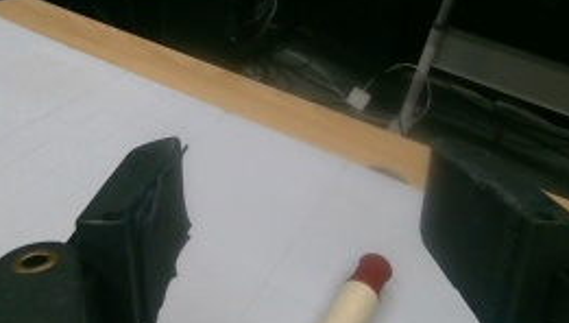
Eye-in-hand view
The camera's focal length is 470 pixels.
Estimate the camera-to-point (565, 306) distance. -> The z-distance from the camera to point (565, 306) is 0.07 m.
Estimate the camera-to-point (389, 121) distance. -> The z-distance from the camera to point (389, 121) is 1.69 m.
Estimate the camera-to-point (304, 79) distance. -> The z-distance from the camera to point (304, 79) is 1.86 m.
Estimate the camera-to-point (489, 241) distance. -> The z-distance from the camera to point (489, 241) is 0.08 m.
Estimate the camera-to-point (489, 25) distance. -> The z-distance from the camera to point (489, 25) is 1.46 m.
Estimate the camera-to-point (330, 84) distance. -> The z-distance from the camera to point (330, 84) is 1.86 m.
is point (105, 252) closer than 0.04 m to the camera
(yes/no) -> no
